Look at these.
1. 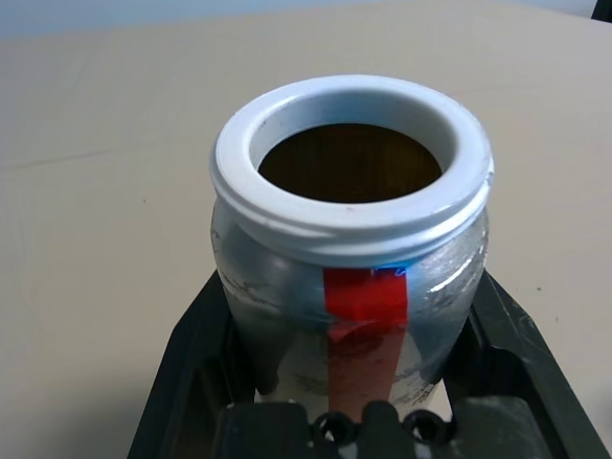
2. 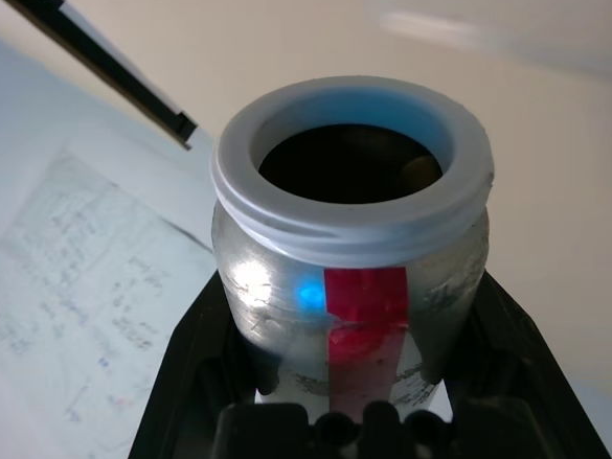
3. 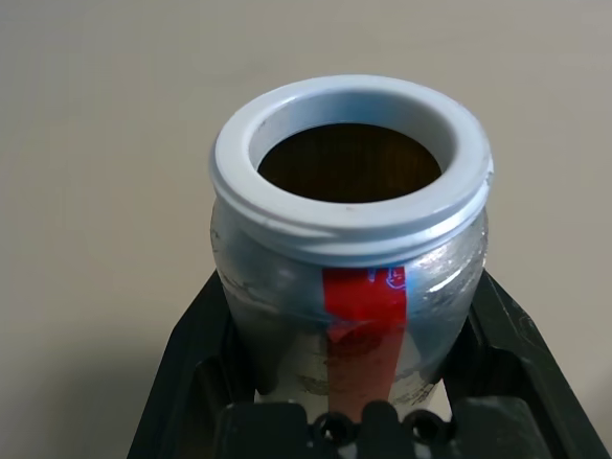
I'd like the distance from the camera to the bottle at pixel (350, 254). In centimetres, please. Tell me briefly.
The bottle at pixel (350, 254) sits 6.2 cm from the camera.

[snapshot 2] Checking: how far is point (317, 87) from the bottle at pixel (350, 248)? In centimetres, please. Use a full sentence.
The distance from point (317, 87) to the bottle at pixel (350, 248) is 4.0 cm.

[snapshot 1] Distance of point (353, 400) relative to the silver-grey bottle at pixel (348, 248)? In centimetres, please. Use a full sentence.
distance from the silver-grey bottle at pixel (348, 248) to point (353, 400) is roughly 3.9 cm

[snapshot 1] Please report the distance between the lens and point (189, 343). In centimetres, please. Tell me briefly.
The image puts point (189, 343) at a depth of 8.2 cm.

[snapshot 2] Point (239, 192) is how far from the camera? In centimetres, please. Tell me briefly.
Point (239, 192) is at a depth of 6.7 cm.

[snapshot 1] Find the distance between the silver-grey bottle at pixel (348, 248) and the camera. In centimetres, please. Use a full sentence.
The distance between the camera and the silver-grey bottle at pixel (348, 248) comes out to 6.1 cm.

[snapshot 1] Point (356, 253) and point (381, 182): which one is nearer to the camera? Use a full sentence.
Of the two, point (356, 253) and point (381, 182), the one nearest the camera is point (356, 253).

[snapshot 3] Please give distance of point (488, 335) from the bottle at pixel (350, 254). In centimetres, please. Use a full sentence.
The straight-line distance between point (488, 335) and the bottle at pixel (350, 254) is 3.8 cm.

